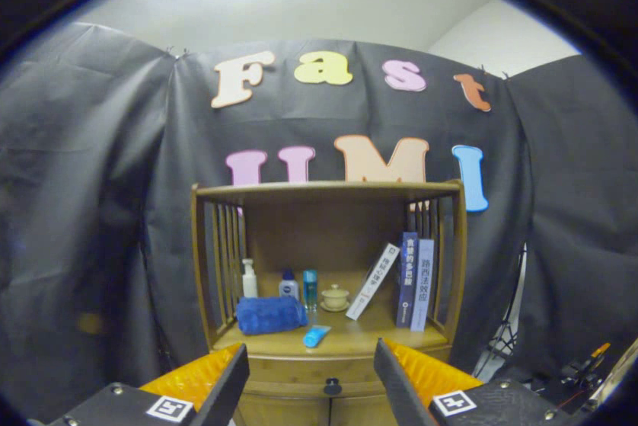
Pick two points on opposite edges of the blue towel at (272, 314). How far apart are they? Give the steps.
Physical size ≈ 17.5 cm
Edges: (237, 316), (306, 314)
Size in the image = √((306 − 237)² + (316 − 314)²) = 69 px
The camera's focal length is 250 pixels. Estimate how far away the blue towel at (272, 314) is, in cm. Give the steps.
Distance from the camera = focal length × physical size / size in the image = 250 × 17.5 / 69 = 63.4 cm
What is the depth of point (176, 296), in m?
0.80
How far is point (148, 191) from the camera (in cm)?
72.9
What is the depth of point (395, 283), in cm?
68.3
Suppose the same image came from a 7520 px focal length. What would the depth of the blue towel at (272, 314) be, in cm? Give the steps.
Distance from the camera = focal length × physical size / size in the image = 7520 × 17.5 / 69 = 1907.2 cm
